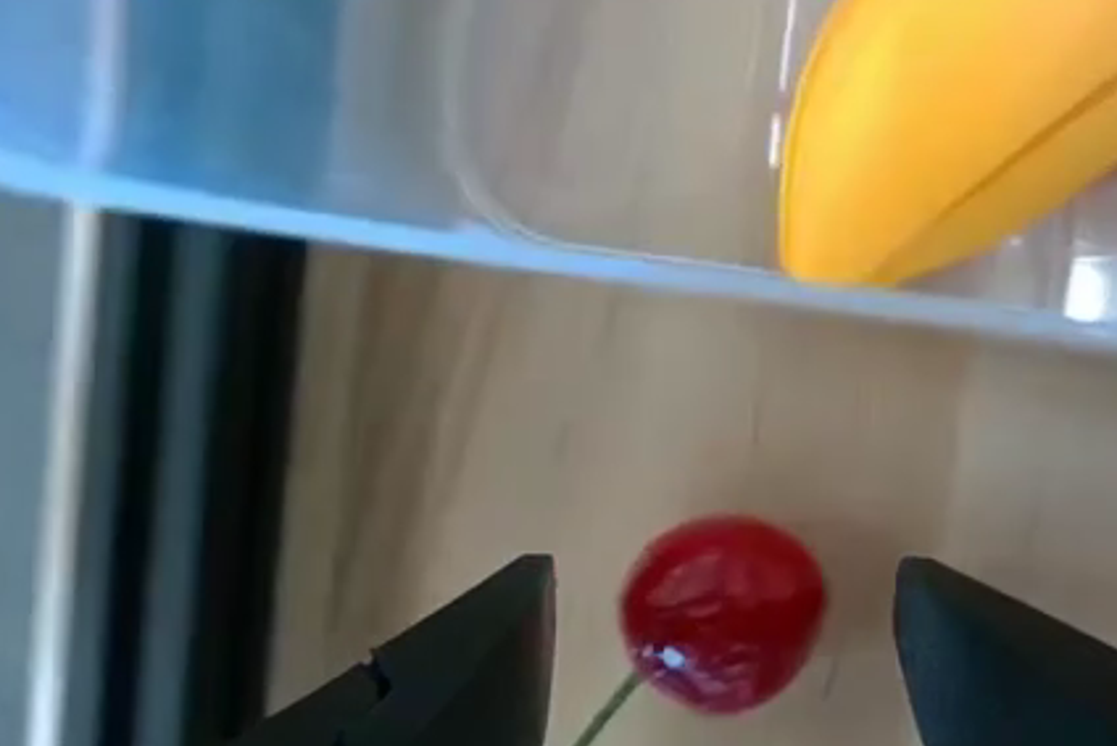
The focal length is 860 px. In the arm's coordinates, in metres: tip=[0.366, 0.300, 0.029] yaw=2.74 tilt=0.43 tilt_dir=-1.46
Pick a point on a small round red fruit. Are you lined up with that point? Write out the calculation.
Small round red fruit: at (720, 610)
Where the gripper would land: (729, 594)
Gap right in the picture ~ 0.000 m
Gap up in the picture ~ -0.001 m
Picture right, in the arm's axes = (cos(yaw), sin(yaw)) = (cos(2.74), sin(2.74)) = (-0.920, 0.391)
Picture up, in the arm's axes = (-sin(yaw), cos(yaw)) = (-0.391, -0.920)
Move = gap right * picture right + gap up * picture up = 0.000 * (-0.920, 0.391) + (-0.001) * (-0.391, -0.920) = (0.000, 0.001) m
Target = tip + move = (0.366, 0.300) + (0.000, 0.001) = (0.366, 0.301) m
Distance to move = sqrt(0.000**2 + 0.001**2) = 0.001 m
Lined up (within 0.02 m)? 0.001 < 0.02, so yes
